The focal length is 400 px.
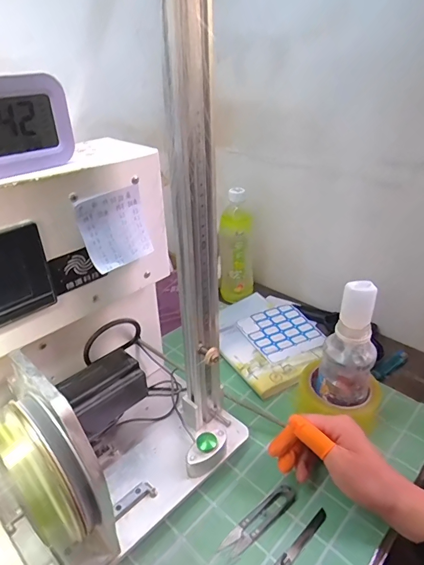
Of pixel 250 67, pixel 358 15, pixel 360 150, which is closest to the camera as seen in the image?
pixel 358 15

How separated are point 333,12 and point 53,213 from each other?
1.535 ft

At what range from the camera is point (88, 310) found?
429 millimetres

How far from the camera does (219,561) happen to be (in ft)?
1.29

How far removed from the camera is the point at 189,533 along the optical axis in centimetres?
41.5

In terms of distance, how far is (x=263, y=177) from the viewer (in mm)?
729

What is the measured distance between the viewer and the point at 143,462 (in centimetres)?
46.7

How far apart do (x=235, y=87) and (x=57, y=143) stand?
0.44 meters

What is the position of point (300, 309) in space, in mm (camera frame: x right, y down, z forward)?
(158, 49, 717)

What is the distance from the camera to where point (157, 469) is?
0.46m

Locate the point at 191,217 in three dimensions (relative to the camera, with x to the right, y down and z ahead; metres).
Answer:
(-0.019, -0.061, 0.375)

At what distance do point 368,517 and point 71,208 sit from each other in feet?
1.42

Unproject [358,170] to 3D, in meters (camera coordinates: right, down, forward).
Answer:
(0.222, -0.169, 0.606)

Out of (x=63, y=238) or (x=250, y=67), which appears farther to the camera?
(x=250, y=67)

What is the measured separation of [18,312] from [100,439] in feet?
0.68

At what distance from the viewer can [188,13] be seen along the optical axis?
291 mm

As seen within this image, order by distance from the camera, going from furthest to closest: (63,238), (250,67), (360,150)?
(250,67)
(360,150)
(63,238)

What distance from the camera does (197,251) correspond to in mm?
390

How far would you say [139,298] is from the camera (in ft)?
1.75

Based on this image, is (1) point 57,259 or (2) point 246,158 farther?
(2) point 246,158

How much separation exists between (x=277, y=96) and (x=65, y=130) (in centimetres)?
41.8

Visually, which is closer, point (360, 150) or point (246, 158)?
point (360, 150)

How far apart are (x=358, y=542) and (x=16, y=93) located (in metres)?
0.52
